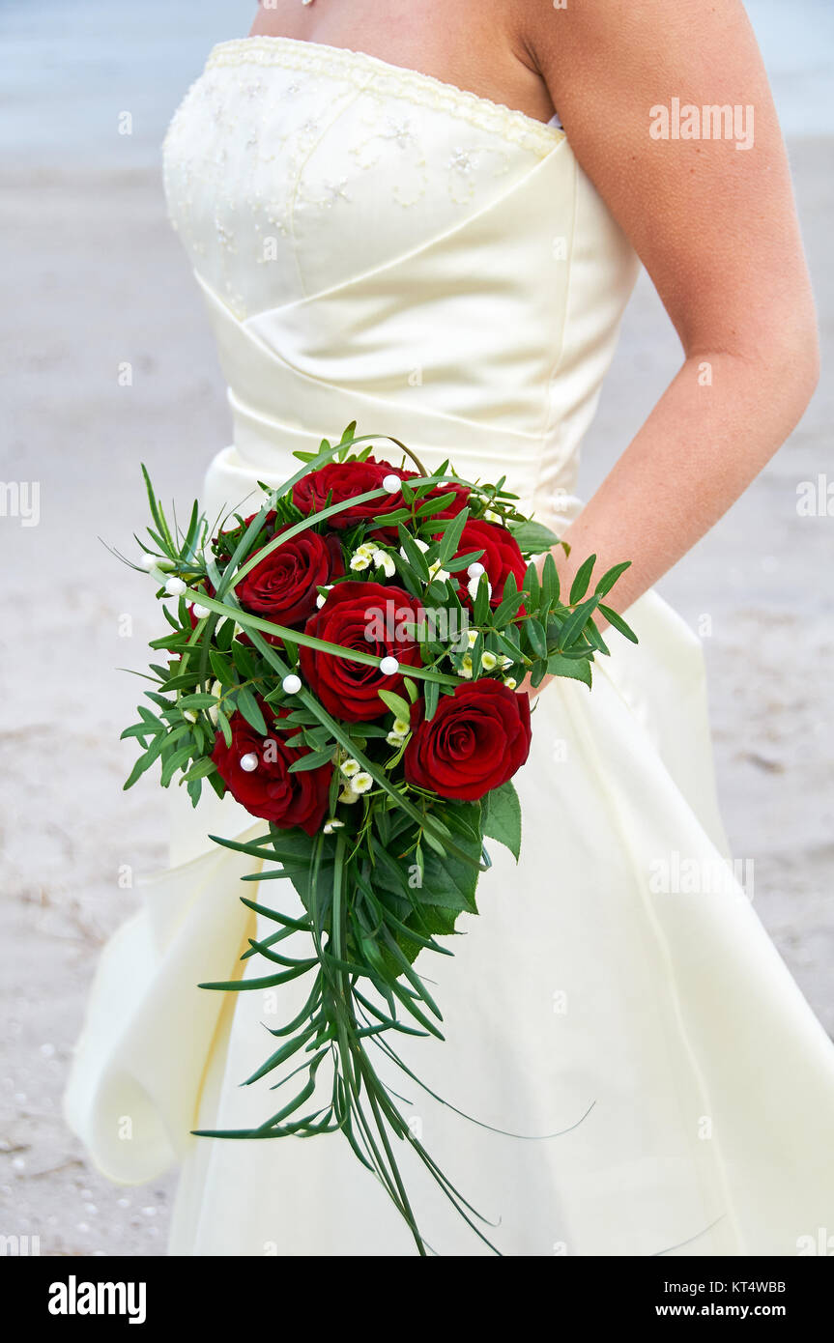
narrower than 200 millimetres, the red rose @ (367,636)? yes
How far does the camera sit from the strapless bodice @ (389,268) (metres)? ~1.433 metres
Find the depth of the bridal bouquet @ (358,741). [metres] ~1.179 metres
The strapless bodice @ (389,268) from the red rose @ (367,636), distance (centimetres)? ~40.2 centimetres
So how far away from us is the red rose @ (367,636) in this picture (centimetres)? ~114.6 centimetres
